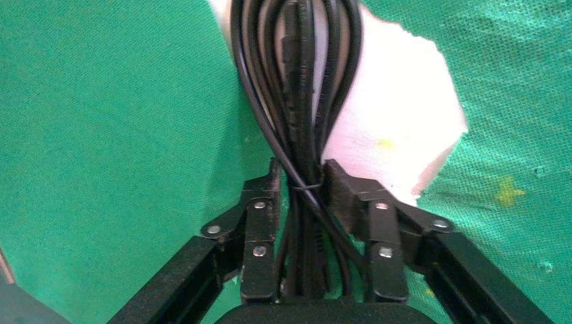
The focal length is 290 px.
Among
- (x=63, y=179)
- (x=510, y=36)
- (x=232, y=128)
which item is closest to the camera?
(x=510, y=36)

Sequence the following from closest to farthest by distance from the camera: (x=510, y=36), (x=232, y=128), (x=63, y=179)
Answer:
(x=510, y=36), (x=232, y=128), (x=63, y=179)

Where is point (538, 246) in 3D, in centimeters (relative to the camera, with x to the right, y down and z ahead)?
(12.6, 4.1, 14.6)

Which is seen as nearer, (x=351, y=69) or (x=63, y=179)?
(x=351, y=69)

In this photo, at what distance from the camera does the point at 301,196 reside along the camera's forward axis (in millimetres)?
145

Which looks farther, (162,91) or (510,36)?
(162,91)

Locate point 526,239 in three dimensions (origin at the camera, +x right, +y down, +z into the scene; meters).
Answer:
(0.120, 0.037, 0.146)

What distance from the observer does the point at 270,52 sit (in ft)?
0.45

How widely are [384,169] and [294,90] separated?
0.06 m

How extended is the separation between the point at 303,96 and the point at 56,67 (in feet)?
0.56

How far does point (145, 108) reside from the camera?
180 mm

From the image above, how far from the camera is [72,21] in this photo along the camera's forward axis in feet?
0.55

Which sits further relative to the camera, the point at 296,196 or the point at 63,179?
the point at 63,179

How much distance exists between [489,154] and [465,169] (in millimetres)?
12

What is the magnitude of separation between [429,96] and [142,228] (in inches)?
8.77

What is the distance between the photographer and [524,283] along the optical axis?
156 mm

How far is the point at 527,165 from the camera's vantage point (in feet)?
0.43

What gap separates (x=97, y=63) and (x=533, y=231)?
0.26 metres

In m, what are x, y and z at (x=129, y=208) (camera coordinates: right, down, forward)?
(-0.123, 0.033, 0.229)

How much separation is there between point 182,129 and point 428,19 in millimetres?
140

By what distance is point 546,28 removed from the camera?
10.8 cm

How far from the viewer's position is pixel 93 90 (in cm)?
18.7

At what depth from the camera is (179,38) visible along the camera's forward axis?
0.501 ft
